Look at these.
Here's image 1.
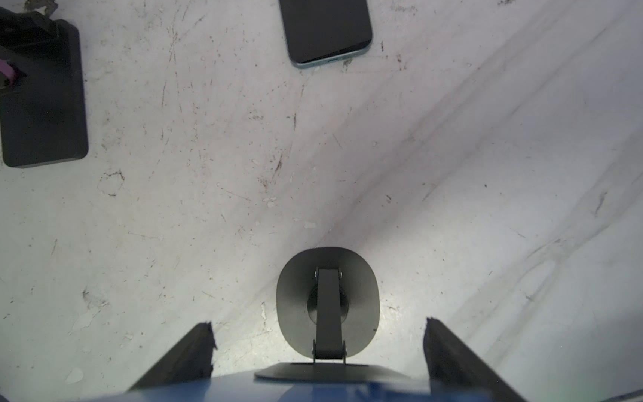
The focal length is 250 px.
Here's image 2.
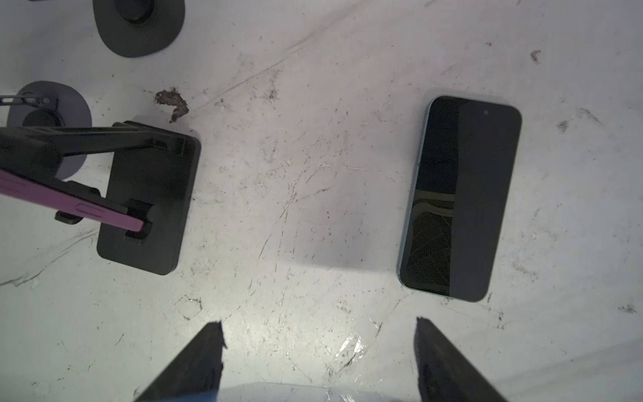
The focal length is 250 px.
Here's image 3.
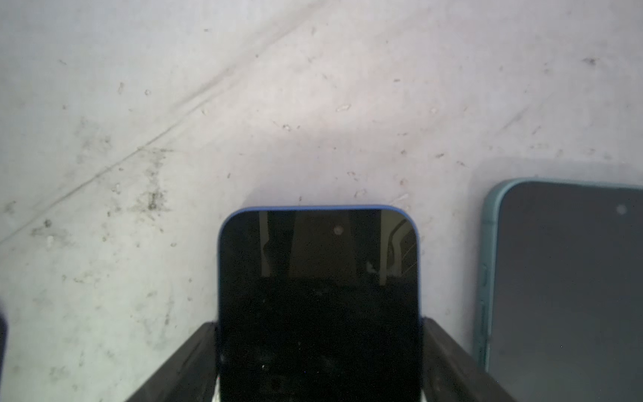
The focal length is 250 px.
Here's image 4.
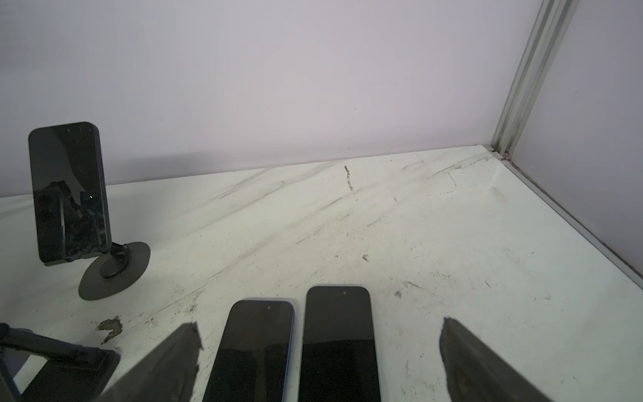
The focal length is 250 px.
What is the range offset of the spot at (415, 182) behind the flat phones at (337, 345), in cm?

Roughly 18.4 cm farther from the camera.

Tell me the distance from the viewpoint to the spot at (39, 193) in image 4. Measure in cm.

27.5 cm or so.

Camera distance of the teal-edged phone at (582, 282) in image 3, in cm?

Around 9.0 cm.

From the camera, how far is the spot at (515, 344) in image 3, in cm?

Maybe 9.1 cm.

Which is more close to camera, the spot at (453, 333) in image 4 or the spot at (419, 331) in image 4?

The nearer one is the spot at (453, 333) in image 4.

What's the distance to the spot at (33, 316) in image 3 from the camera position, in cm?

About 10.0 cm.

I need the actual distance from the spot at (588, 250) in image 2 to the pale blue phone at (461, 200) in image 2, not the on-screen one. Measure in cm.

Looks like 11.1 cm.

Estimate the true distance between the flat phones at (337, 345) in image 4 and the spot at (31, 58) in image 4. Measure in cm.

~59.4 cm

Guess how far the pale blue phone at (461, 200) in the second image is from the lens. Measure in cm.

About 20.1 cm.

